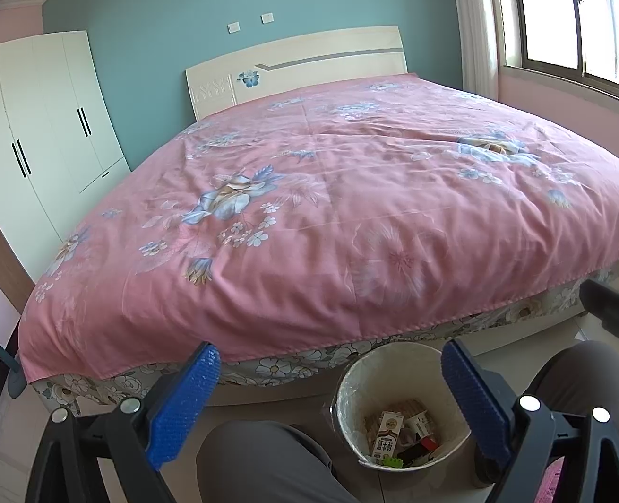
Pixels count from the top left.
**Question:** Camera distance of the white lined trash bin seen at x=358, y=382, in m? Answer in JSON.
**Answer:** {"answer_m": 0.527}

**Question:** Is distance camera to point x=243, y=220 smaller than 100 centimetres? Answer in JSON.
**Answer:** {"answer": true}

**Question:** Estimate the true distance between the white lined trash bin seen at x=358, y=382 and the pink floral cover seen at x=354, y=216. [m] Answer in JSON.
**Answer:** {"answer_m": 0.331}

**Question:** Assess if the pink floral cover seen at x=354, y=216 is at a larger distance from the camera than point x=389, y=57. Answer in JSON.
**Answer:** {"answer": false}

